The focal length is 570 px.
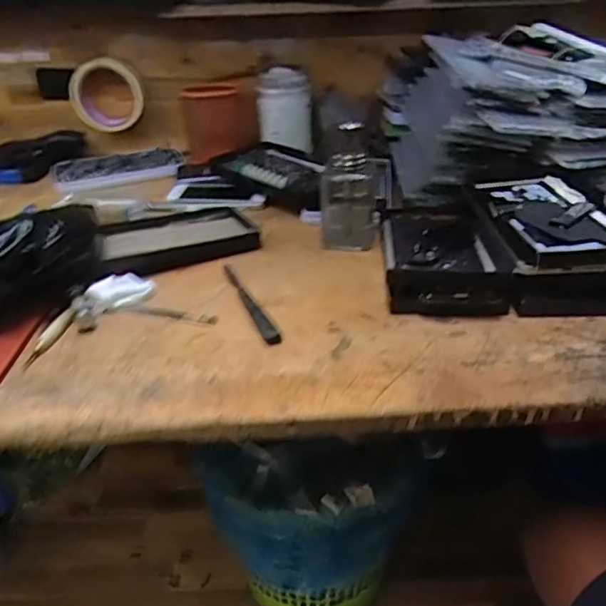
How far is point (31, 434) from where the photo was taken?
38.6 cm

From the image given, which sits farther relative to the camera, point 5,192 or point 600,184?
point 5,192

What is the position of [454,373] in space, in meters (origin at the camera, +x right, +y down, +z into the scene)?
(0.112, 0.052, 0.420)

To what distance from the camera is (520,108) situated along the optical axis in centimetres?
55.8

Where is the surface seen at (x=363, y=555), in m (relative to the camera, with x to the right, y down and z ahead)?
(0.071, 0.296, 0.666)

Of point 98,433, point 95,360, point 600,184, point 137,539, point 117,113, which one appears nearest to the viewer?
point 98,433

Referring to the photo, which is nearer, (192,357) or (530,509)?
(192,357)

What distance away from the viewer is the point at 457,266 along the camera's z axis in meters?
0.486

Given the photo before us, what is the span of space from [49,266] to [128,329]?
81 mm

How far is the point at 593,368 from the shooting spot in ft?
1.373

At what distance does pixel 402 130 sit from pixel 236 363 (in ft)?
1.380

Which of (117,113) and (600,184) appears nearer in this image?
(600,184)

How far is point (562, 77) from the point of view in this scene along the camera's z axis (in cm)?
54.9

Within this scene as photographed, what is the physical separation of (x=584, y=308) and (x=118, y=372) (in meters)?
0.386

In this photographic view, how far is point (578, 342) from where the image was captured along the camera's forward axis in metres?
0.443

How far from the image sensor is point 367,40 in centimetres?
72.9

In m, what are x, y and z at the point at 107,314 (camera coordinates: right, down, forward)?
(-0.172, 0.010, 0.499)

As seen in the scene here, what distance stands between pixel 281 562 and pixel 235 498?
96 mm

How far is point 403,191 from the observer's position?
634mm

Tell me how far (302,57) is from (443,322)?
1.546 feet

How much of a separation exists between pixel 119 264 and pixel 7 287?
117 mm

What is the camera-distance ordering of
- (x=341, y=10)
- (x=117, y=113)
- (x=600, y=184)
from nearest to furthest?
1. (x=600, y=184)
2. (x=341, y=10)
3. (x=117, y=113)

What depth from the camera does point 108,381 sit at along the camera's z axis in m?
0.427
